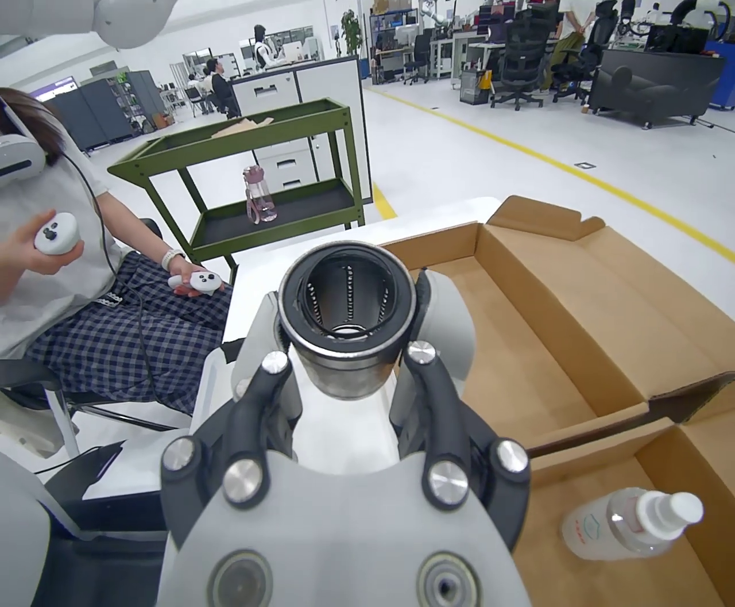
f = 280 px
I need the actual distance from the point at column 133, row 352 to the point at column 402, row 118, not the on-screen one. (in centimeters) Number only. 417.9
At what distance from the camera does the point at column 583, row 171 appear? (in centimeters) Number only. 194.6
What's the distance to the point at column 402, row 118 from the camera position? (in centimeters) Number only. 370.5
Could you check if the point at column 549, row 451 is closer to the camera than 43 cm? Yes.
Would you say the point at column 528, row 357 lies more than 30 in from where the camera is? No.
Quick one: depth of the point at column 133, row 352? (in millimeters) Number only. 545
